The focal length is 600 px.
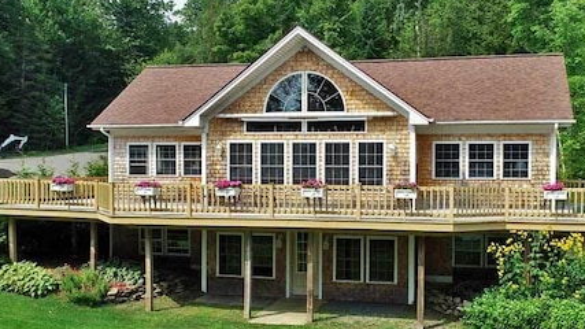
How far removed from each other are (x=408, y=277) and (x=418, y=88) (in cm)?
603

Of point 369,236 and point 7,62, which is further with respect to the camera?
point 7,62

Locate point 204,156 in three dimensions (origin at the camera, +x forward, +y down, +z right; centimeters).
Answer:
(1802, -22, -257)

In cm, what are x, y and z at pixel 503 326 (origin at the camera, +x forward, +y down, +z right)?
(1302, 366, 475)

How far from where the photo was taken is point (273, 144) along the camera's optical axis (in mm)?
17427

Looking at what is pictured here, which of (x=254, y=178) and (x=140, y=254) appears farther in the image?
(x=140, y=254)

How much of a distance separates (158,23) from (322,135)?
62.0 metres

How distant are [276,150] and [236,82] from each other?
2207 mm

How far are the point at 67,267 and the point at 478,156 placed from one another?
12.8m

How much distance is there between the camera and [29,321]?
14907 millimetres

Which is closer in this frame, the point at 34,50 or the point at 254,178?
the point at 254,178

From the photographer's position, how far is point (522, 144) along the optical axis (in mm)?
16281

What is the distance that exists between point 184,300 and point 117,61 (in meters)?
52.3

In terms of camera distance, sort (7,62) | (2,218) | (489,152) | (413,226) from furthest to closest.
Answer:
(7,62) → (2,218) → (489,152) → (413,226)

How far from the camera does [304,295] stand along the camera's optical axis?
57.3 ft

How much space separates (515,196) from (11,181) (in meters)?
14.4

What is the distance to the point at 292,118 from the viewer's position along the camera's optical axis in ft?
56.2

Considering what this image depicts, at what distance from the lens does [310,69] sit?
1691cm

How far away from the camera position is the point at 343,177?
16.8 metres

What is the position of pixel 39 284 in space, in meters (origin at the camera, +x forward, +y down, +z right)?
(17.25, 3.33, -6.98)

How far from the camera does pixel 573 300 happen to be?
1295 cm

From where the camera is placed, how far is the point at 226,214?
50.0 feet

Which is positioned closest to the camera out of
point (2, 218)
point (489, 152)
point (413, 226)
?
point (413, 226)
